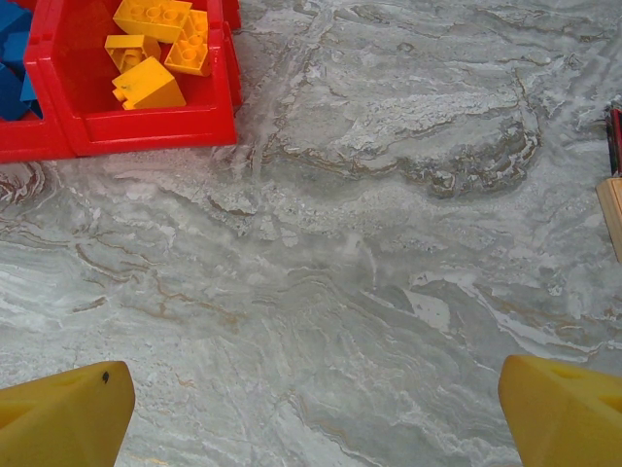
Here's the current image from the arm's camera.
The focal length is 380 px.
[INFO] the point at 259,28 depth from viewpoint: 0.355 meters
[INFO] Distance (the point at 200,425, the point at 480,160): 0.276 meters
[INFO] the point at 67,275 z-depth: 0.275 meters
[INFO] depth separation the point at 189,382 to the point at 480,160: 0.050 meters
